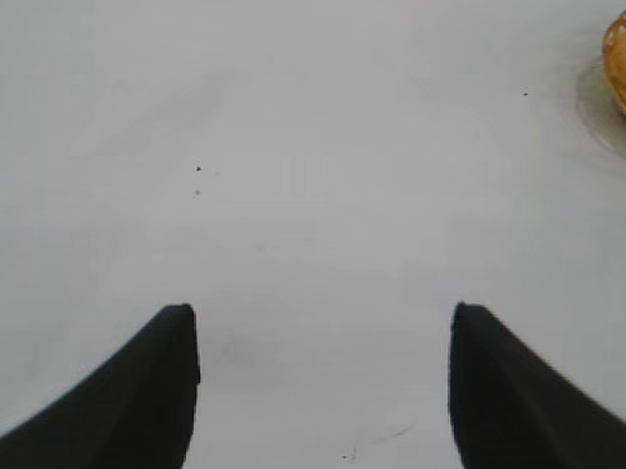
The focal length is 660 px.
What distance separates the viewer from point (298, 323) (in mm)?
376

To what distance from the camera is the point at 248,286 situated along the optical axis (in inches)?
15.35

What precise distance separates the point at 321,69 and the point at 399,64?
5.8 centimetres

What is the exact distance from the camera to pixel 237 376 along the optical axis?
361mm

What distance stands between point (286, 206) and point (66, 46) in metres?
0.232

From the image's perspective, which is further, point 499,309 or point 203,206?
point 203,206

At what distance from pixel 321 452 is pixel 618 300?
186 mm

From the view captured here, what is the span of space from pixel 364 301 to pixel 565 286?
0.115 meters

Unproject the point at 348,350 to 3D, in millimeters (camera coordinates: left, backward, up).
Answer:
(-19, -365, -63)

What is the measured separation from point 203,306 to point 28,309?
3.96 inches

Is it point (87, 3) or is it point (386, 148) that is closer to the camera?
point (386, 148)

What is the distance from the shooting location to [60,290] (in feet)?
1.293

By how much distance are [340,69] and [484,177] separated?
137mm

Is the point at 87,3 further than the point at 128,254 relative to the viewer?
Yes

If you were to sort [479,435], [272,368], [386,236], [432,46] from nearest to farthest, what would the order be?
1. [479,435]
2. [272,368]
3. [386,236]
4. [432,46]

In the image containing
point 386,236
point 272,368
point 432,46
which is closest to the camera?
point 272,368

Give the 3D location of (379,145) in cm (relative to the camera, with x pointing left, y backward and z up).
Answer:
(-4.4, -44.2, 6.0)

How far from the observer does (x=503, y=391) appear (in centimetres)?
9.6

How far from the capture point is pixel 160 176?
17.17 inches

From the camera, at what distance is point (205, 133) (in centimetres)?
45.4

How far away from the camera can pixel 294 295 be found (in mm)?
385

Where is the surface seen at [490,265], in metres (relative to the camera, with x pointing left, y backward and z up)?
(-0.104, -0.389, -0.018)

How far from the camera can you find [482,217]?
0.408 m
